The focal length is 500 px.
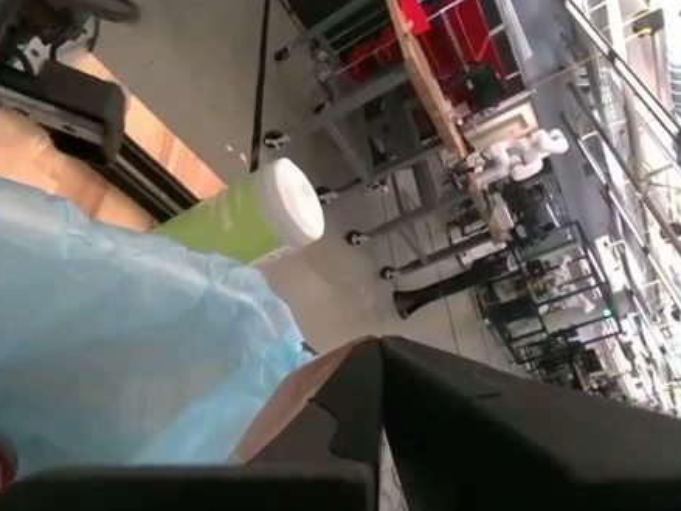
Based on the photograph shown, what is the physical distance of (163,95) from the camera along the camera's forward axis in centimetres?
230.4

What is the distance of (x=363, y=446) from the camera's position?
0.205 feet

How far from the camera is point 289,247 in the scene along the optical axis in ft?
1.929

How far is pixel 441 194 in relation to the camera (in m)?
3.551

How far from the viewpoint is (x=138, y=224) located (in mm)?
644

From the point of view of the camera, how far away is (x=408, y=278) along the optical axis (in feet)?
14.076

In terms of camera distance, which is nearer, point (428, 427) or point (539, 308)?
point (428, 427)

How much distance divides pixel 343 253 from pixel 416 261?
2.653 feet

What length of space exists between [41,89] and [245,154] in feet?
8.700

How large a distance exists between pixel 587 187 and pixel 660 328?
5.419 feet

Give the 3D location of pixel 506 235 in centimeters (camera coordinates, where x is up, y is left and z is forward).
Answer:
(14.0, -117.1, 357.8)

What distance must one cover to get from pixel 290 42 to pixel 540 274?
3.474m

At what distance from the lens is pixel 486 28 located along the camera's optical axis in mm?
4545

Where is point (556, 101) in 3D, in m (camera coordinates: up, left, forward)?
(1.532, -2.151, 5.082)

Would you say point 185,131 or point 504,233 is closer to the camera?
point 185,131

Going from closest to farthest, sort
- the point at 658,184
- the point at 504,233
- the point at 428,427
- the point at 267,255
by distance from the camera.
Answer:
the point at 428,427 → the point at 267,255 → the point at 504,233 → the point at 658,184

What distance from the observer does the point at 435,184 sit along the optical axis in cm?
357.1

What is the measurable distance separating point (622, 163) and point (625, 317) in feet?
5.282

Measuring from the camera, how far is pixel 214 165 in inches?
96.60

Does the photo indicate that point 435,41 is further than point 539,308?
No

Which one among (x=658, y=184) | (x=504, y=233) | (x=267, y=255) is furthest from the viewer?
(x=658, y=184)

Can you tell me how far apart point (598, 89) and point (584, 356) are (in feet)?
9.251

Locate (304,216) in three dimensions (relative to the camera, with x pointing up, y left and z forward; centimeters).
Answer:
(4.5, 4.2, 58.5)
